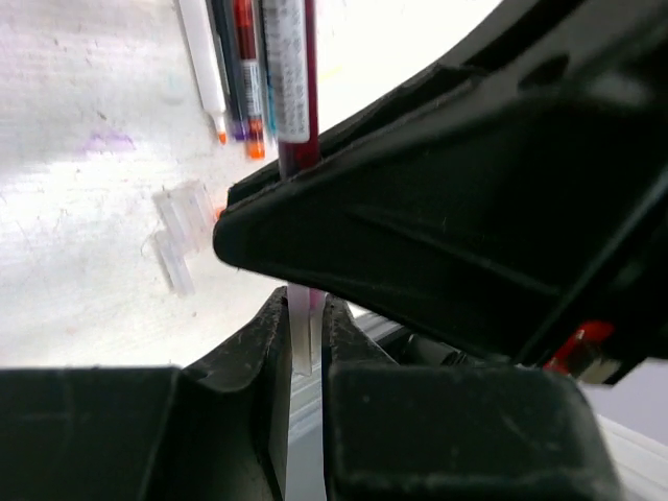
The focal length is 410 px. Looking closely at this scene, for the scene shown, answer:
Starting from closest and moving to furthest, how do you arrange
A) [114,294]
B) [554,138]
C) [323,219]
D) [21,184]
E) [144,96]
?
1. [554,138]
2. [323,219]
3. [21,184]
4. [144,96]
5. [114,294]

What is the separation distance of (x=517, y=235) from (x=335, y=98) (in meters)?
0.245

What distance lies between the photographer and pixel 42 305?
0.696 feet

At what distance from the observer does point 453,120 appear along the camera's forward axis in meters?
0.076

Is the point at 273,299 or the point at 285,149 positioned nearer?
the point at 285,149

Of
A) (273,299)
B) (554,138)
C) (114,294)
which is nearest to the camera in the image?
(554,138)

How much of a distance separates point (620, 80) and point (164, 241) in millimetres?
235

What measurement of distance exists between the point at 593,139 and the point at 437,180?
26 mm

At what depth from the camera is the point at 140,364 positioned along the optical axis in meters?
0.270

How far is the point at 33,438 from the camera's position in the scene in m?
0.031

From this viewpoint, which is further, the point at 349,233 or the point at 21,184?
the point at 21,184

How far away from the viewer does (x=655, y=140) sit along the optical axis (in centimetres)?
6.4

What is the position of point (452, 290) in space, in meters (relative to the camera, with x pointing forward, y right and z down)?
(0.094, 0.029, 0.008)

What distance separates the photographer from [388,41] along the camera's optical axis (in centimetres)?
31.4

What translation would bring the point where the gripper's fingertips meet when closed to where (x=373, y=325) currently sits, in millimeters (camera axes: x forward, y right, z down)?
(325, 60, 65)

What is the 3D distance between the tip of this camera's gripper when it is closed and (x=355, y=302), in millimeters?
49

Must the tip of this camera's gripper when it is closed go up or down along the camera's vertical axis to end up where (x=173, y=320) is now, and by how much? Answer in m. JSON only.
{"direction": "down", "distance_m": 0.028}

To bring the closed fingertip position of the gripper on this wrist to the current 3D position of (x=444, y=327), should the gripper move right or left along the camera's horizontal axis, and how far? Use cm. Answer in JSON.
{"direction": "right", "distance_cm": 3.4}

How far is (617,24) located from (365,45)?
0.878ft

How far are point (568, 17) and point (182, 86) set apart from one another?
0.197m

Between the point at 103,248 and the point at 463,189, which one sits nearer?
the point at 463,189

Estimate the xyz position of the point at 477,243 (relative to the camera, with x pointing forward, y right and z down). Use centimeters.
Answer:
(8.6, 3.2, -0.2)

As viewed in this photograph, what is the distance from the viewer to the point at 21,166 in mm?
183

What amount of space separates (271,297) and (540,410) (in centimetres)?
10.9

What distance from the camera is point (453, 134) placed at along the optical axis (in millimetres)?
75

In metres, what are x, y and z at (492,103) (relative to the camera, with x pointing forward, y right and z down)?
(0.072, 0.029, -0.027)

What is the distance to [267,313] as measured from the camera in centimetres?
11.8
